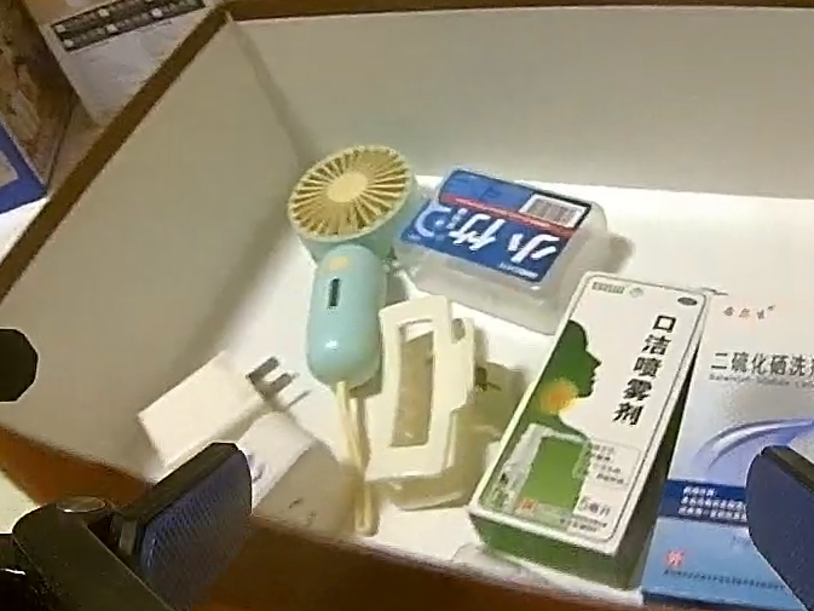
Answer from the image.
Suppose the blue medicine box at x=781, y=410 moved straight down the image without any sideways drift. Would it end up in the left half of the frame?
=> no
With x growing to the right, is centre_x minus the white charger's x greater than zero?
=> yes
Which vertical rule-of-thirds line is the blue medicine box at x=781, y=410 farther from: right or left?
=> left
